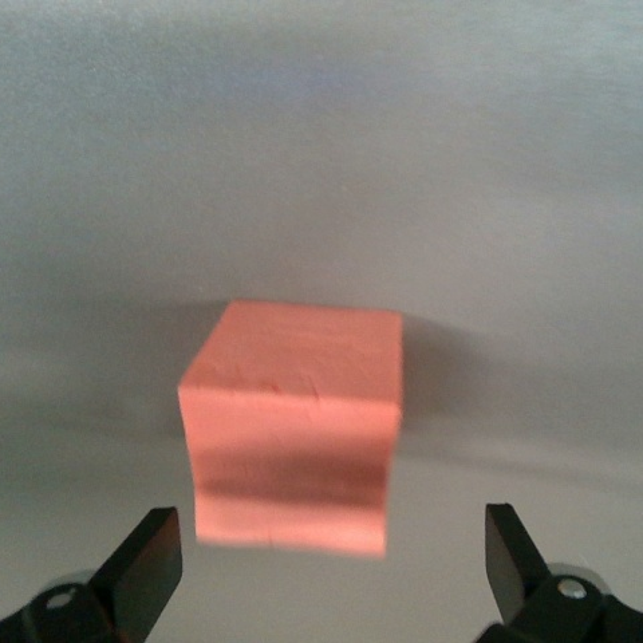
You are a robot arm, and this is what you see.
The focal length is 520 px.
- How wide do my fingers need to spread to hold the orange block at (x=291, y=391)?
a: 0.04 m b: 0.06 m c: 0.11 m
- b
